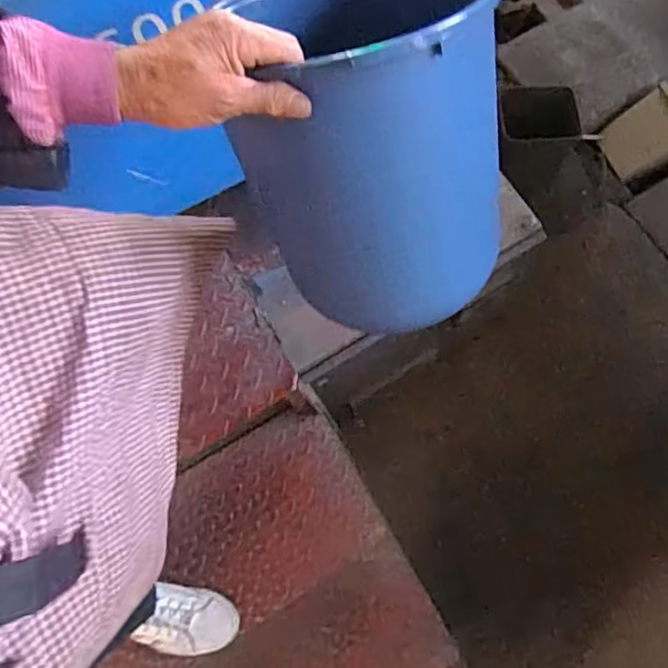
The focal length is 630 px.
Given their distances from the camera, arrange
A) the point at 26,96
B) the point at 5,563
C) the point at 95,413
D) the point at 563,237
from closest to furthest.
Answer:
the point at 26,96 → the point at 5,563 → the point at 95,413 → the point at 563,237

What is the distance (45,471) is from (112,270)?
15.8 cm

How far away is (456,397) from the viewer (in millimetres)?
2115

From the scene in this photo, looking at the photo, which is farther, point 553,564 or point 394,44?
point 553,564

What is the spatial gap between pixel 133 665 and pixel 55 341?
0.825 meters

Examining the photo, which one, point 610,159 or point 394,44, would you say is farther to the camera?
point 610,159

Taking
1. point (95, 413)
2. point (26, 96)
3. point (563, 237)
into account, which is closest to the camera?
point (26, 96)

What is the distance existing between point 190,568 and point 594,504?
1496mm

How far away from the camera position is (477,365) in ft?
6.860

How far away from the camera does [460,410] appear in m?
2.120

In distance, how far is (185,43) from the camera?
36.6 cm

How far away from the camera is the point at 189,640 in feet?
3.702

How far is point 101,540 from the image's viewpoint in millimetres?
557

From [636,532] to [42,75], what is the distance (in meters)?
2.220

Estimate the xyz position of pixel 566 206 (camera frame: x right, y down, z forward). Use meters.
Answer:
(0.793, -0.438, 2.029)

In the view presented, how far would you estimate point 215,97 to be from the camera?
0.374 meters

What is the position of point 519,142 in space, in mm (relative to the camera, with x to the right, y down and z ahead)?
(612, -635, 1942)

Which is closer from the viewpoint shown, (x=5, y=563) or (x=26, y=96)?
(x=26, y=96)

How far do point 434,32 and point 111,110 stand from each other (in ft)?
0.668

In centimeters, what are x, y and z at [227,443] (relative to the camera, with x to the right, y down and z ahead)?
(-18.7, 18.7, 123.8)

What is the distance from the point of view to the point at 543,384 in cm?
221.4

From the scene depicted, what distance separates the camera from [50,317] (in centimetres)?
50.7

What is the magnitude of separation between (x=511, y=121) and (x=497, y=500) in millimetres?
1242
